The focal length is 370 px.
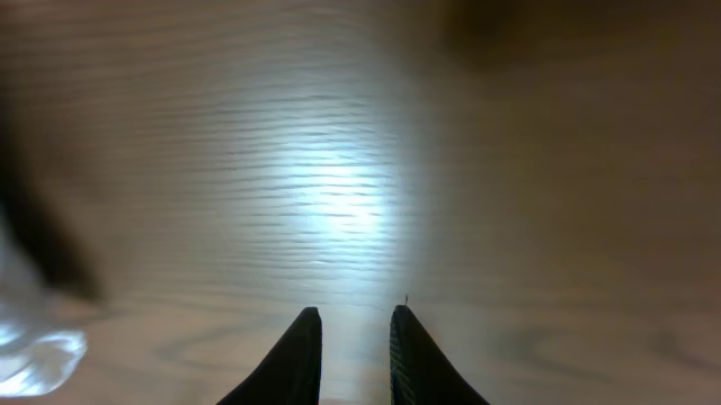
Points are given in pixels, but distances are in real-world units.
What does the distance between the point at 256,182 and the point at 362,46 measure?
0.08 meters

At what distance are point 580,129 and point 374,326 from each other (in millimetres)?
150

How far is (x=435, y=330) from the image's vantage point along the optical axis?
214 mm

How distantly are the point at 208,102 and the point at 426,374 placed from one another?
0.450 ft

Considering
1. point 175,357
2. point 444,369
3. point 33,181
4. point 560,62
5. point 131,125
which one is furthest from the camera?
point 175,357

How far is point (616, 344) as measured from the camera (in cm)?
20.3

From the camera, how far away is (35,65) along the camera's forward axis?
0.15 metres

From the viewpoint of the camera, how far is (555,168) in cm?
15.1

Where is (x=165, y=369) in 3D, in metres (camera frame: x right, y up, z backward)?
(-0.145, -0.127, -0.273)

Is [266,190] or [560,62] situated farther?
[266,190]

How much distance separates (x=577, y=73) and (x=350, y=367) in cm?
21.0

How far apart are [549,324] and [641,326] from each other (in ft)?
0.15

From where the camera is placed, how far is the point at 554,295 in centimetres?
18.9

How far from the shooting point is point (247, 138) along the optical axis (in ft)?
0.53

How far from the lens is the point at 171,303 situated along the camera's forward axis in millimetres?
229

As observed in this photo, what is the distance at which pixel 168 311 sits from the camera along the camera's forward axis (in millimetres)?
234

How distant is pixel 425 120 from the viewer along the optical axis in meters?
0.15

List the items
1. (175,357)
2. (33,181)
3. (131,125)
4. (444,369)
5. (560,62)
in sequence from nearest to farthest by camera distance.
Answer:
(444,369)
(560,62)
(131,125)
(33,181)
(175,357)

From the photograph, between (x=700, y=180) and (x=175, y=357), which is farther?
(x=175, y=357)

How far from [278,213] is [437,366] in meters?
0.13

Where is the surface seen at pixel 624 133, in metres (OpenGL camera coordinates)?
(0.103, 0.026, -0.140)

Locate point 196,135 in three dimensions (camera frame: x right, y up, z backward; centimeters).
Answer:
(-7.2, 2.9, -16.2)

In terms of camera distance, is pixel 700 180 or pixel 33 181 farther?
pixel 33 181
